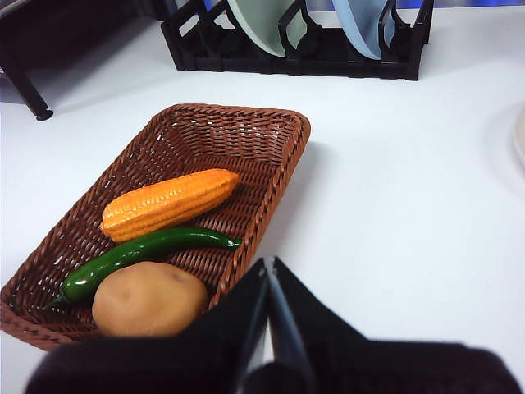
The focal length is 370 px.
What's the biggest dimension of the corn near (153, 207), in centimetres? 13.7 cm
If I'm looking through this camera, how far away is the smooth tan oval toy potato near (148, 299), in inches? 10.6 in
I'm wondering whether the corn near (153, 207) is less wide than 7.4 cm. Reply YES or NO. YES
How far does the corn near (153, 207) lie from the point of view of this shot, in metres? 0.348 m
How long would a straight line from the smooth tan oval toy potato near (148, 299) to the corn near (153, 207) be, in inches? 4.1 in
